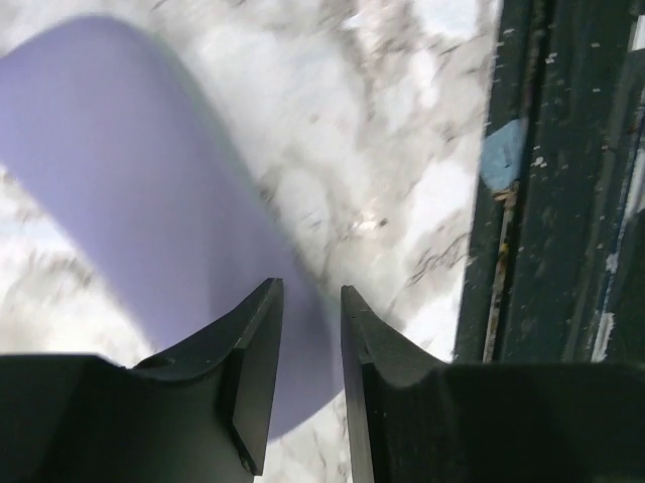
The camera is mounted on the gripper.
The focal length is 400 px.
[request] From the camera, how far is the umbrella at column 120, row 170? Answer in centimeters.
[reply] 17.9 centimeters
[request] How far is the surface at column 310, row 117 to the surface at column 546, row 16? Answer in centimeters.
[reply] 13.0 centimeters
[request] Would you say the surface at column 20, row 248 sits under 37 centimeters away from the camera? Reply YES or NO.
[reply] YES
